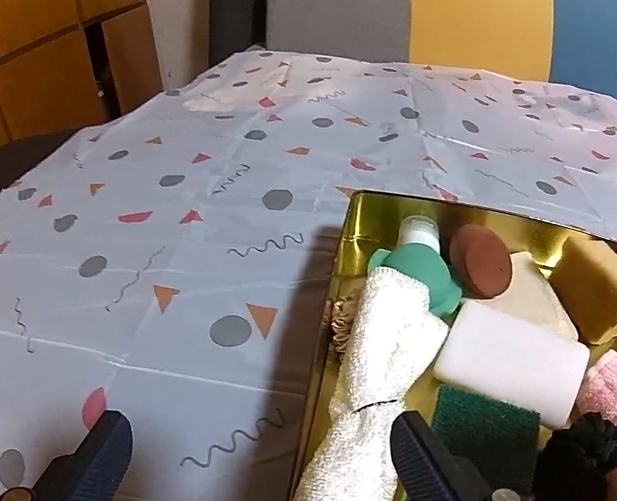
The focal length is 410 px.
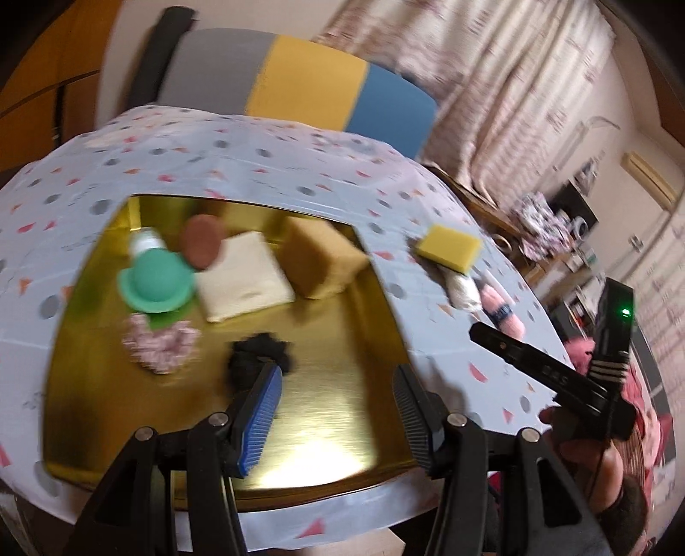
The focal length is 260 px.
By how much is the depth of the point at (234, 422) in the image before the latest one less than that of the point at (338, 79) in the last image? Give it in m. 0.51 metres
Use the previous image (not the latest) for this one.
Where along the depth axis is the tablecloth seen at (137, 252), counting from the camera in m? approx. 0.36 metres
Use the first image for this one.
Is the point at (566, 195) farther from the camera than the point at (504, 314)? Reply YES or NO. YES
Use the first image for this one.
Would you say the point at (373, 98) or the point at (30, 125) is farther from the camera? the point at (30, 125)
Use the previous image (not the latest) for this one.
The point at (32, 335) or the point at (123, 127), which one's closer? the point at (32, 335)
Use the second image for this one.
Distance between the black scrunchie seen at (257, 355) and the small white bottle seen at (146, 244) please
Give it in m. approx. 0.15 metres
